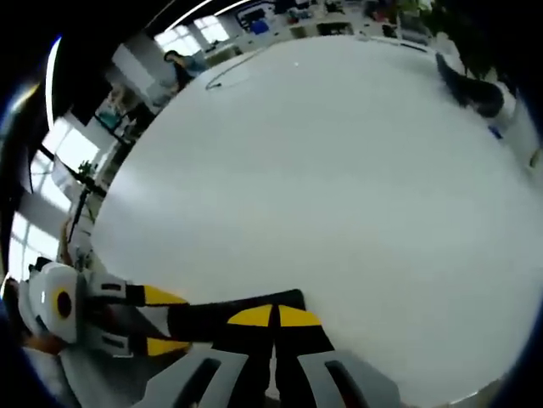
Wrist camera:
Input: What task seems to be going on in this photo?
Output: Working with grippers at a table
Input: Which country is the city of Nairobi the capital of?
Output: Kenya
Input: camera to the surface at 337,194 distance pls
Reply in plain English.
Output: 6.4 inches, roughly.
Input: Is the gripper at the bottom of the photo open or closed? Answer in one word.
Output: Closed
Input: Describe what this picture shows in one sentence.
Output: A fisheye view shows black and yellow gripper fingers over a large white tabletop, with another gripper at the left and a cluttered, office-like room with bright windows in the background.
